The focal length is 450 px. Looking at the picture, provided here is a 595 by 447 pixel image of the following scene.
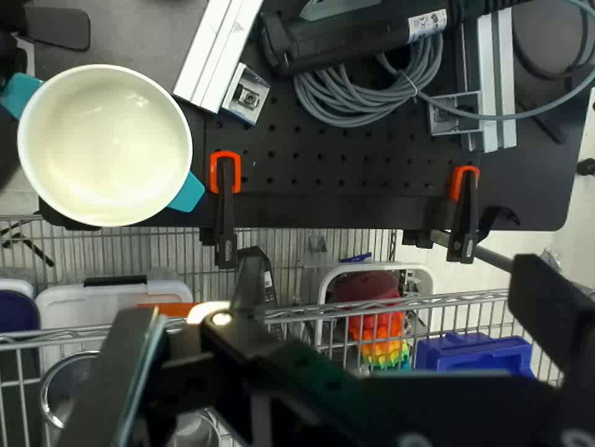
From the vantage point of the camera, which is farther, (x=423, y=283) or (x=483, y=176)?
(x=423, y=283)

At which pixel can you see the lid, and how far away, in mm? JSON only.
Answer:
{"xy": [63, 386], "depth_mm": 482}

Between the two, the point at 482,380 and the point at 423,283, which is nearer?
the point at 482,380

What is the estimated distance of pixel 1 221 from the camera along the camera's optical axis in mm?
1049

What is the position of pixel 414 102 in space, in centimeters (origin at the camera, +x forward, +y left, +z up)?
(48.5, -12.5, 13.0)

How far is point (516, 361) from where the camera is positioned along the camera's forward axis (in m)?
0.537

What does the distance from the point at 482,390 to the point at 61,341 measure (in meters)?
0.481

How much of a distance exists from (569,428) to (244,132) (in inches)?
15.69

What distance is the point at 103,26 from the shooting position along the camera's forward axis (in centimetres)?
39.5

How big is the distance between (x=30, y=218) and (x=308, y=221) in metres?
0.842

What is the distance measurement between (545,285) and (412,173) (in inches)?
14.93

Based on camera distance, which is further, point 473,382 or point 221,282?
point 221,282

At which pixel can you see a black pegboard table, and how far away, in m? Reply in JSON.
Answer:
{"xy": [333, 168], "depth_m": 0.473}

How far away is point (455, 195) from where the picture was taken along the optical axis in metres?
0.516

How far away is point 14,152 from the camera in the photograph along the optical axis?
0.985 meters

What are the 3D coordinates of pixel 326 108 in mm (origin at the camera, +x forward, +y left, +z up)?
(457, -30, 115)

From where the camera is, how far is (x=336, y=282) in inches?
42.83

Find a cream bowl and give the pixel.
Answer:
(106,146)

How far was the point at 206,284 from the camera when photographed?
119.4cm

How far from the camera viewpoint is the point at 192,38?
0.412m
